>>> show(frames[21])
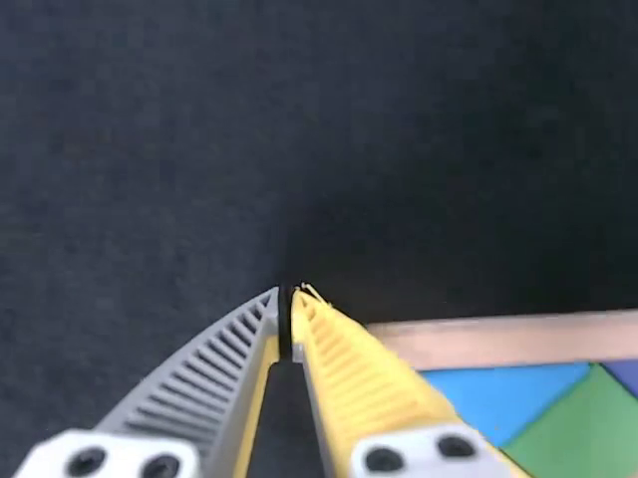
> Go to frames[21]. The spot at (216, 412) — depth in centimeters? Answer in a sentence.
From where the picture was taken, the spot at (216, 412) is about 8.3 cm away.
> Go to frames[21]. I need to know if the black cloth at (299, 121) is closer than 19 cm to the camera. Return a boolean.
True
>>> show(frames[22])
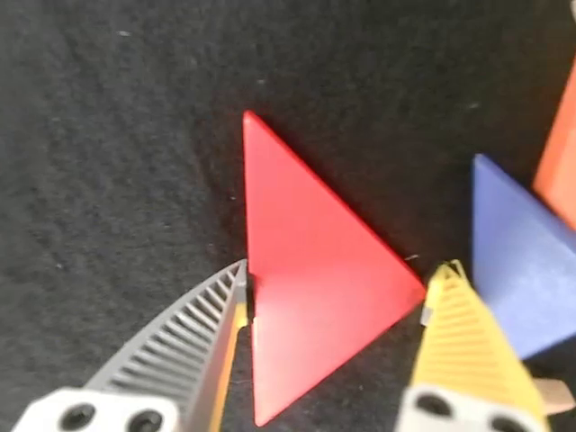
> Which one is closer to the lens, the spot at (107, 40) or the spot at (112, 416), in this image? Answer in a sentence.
Between the spot at (107, 40) and the spot at (112, 416), the lens is nearest to the spot at (112, 416).
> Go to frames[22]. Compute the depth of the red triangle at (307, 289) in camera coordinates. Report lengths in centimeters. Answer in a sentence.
Looking through the camera, the red triangle at (307, 289) is about 11.6 cm away.
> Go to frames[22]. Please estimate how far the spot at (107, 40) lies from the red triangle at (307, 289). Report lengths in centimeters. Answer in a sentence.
The red triangle at (307, 289) lies at a distance from the spot at (107, 40) of about 8.0 cm.
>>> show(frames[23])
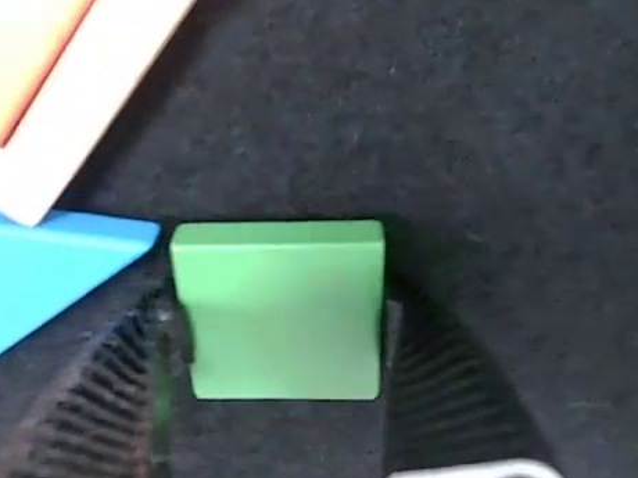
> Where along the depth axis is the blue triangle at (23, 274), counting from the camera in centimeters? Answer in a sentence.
Seen from the camera, the blue triangle at (23, 274) lies at a depth of 10.6 cm.
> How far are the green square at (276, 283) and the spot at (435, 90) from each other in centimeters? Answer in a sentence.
A string stretched from the green square at (276, 283) to the spot at (435, 90) would measure 4.1 cm.
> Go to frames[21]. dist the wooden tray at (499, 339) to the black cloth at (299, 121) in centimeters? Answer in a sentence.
The estimated distance from the black cloth at (299, 121) to the wooden tray at (499, 339) is 7.8 cm.
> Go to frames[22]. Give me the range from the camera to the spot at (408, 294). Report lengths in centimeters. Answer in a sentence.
The estimated depth of the spot at (408, 294) from the camera is 11.4 cm.
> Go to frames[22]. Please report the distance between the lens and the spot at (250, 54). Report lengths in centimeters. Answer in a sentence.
Along the camera's viewing axis, the spot at (250, 54) is 9.3 cm out.
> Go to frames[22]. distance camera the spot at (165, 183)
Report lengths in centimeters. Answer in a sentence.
The z-distance from the camera to the spot at (165, 183) is 10.4 cm.
